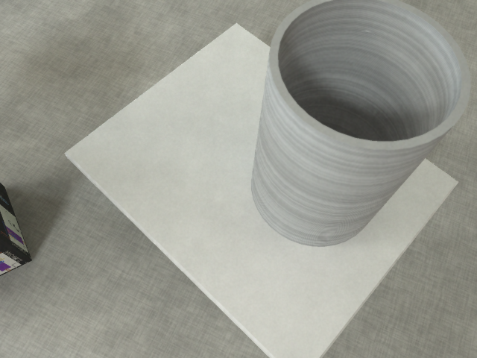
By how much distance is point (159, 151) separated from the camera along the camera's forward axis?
240 mm

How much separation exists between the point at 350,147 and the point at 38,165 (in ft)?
0.912

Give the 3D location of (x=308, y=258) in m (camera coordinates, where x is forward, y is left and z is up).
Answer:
(0.215, -0.035, -0.040)

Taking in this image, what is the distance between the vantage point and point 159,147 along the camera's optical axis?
24.1 cm

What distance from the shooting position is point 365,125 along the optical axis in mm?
218

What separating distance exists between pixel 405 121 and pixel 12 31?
36.6cm

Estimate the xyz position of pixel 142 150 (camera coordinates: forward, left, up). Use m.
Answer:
(0.239, 0.054, 0.016)

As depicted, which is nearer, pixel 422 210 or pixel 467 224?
pixel 422 210

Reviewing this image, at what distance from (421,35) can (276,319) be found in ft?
0.449

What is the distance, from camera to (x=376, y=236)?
222mm

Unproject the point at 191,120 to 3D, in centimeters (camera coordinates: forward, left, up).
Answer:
(24.9, 2.7, 3.4)

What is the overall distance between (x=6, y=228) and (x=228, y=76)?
0.174 meters

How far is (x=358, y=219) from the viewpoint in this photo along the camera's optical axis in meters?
0.189

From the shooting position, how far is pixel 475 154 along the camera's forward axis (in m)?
0.353

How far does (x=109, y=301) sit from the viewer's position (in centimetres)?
29.0

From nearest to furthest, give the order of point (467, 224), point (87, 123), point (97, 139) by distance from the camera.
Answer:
point (97, 139), point (467, 224), point (87, 123)

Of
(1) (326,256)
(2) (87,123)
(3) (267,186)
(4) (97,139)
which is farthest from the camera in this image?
(2) (87,123)

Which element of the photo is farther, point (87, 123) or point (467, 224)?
point (87, 123)

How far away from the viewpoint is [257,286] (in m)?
0.208

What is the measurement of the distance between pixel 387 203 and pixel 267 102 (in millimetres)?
111

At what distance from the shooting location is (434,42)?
15.7 centimetres

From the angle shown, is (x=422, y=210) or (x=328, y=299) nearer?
(x=328, y=299)

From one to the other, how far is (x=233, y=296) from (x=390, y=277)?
14.9 centimetres
